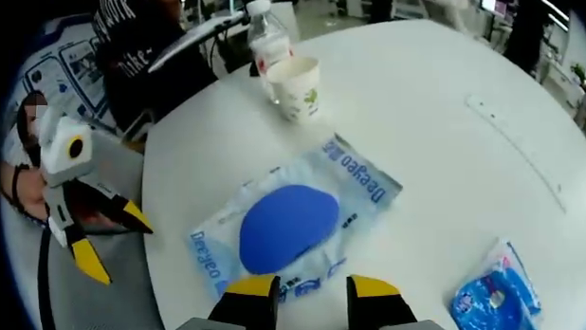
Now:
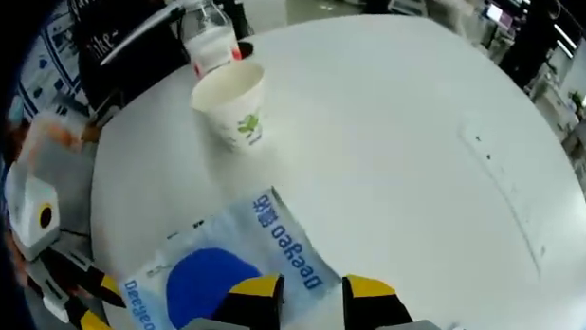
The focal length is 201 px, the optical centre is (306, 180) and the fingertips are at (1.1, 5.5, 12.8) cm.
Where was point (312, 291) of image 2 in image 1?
[377, 204]
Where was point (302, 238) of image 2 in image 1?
[366, 163]
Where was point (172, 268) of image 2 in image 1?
[246, 212]
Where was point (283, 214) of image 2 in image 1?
[348, 150]
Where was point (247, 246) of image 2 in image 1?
[322, 178]
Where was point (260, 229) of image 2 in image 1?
[331, 163]
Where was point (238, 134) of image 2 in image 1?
[303, 104]
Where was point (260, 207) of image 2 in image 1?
[328, 149]
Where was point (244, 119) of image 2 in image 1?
[308, 91]
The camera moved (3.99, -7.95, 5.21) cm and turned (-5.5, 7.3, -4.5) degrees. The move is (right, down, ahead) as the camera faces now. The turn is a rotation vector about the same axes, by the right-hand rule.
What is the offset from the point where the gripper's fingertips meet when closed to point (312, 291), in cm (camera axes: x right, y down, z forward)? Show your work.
Same point in image 1: (377, 204)
Lens distortion: too large to triangulate
Depth by eye ≈ 14.3 cm
Right of the camera ≈ 0.4 cm
Down from the camera ≈ 8.9 cm
Offset = (right, down, depth) - fingertips = (0.4, 8.9, 14.3) - (1.1, 5.5, 12.8) = (-0.7, 3.4, 1.5) cm
Between the fingers? no
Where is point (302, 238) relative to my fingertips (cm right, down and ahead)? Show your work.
Same point in image 1: (366, 163)
Lens distortion: small
With the camera's turn undone = (366, 163) rotated by (5.5, -7.3, 4.5) degrees = (341, 148)
Parallax in y = 148 - 238 = -90 px
Pixels from centre = 148 - 180 = -32 px
Depth = (focal length · move down - pixels from centre · move ahead) / parallax = (201 · (-7.95) - (-32) · 5.21) / (-90) = (-1597.95 - (-166.72)) / (-90) = -1431.23 / (-90) = 15.9 cm
Right of the camera ≈ -0.4 cm
Down from the camera ≈ 4.8 cm
Offset = (right, down, depth) - fingertips = (-0.4, 4.8, 15.9) - (1.1, 5.5, 12.8) = (-1.5, -0.7, 3.1) cm
Between the fingers? no
